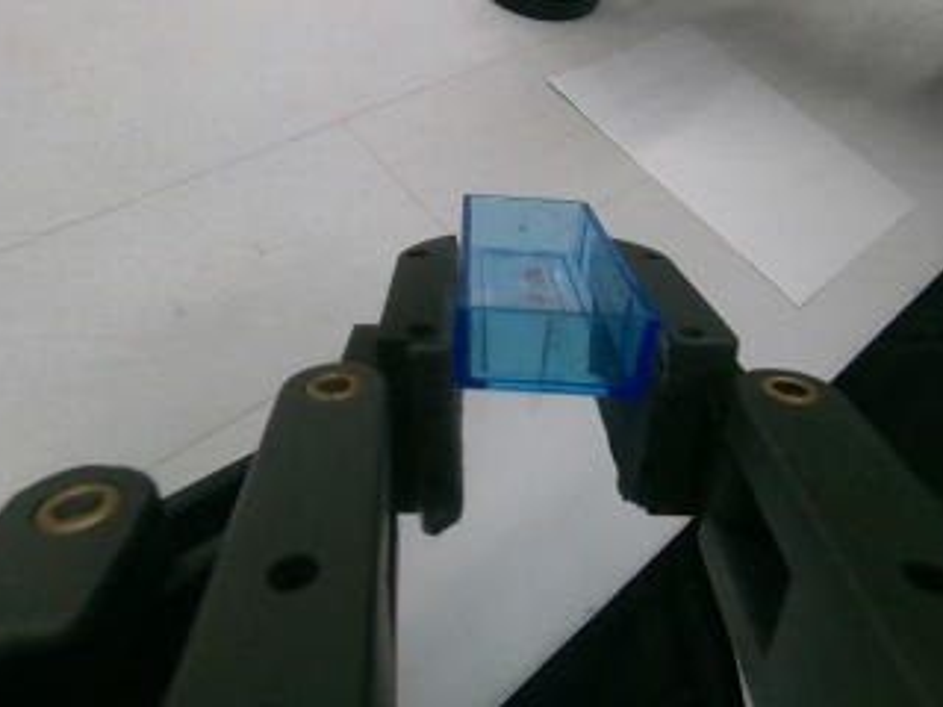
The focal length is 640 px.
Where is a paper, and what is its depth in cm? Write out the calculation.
Position in the image: (788, 195)
Opposite edges: (628, 50), (859, 256)
Apparent size = √((859 - 628)² + (256 - 50)²) = 310 px
Actual size ≈ 14.7 cm
Distance = focal length · actual size / apparent size = 640 · 14.7 / 310 = 30.3 cm
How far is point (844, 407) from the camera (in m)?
0.077
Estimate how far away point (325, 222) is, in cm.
23.1
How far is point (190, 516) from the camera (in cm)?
7.3
